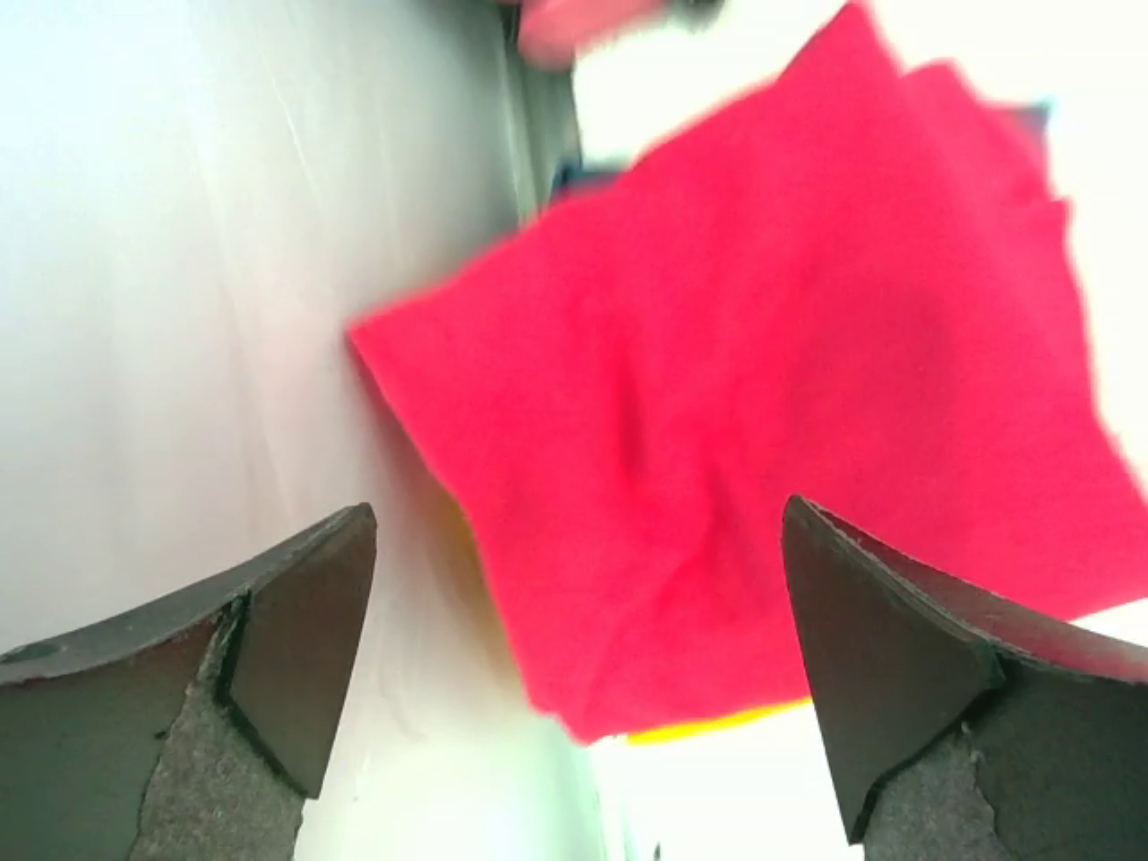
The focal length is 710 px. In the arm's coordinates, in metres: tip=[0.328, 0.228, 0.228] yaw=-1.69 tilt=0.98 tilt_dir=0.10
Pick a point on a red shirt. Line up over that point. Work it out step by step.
Red shirt: at (772, 413)
Where the gripper would land: (681, 503)
Offset right in the picture ≈ 0.034 m
Offset up in the picture ≈ 0.032 m
Picture right, in the arm's axes = (cos(yaw), sin(yaw)) = (cos(-1.69), sin(-1.69)) = (-0.119, -0.993)
Picture up, in the arm's axes = (-sin(yaw), cos(yaw)) = (0.993, -0.119)
Move = offset right · picture right + offset up · picture up = 0.034 · (-0.119, -0.993) + 0.032 · (0.993, -0.119) = (0.028, -0.038) m
New position = tip + move = (0.328, 0.228) + (0.028, -0.038) = (0.356, 0.190) m
Distance to move = √(0.028² + (-0.038)²) = 0.047 m
Lined up before the move (within 0.02 m)? 0.047 ≥ 0.02, so no
